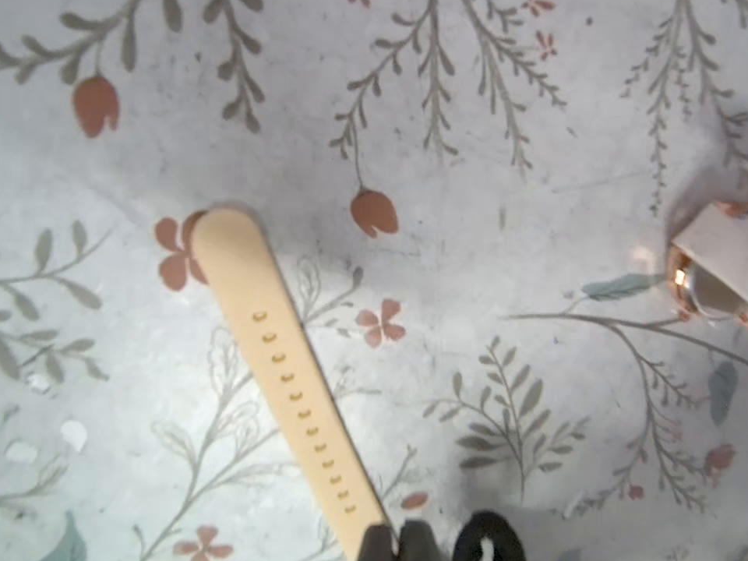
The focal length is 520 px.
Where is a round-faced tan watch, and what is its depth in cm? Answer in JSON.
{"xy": [231, 249], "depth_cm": 11.2}
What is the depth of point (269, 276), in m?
0.116
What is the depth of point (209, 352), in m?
0.120
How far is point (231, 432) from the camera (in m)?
0.128
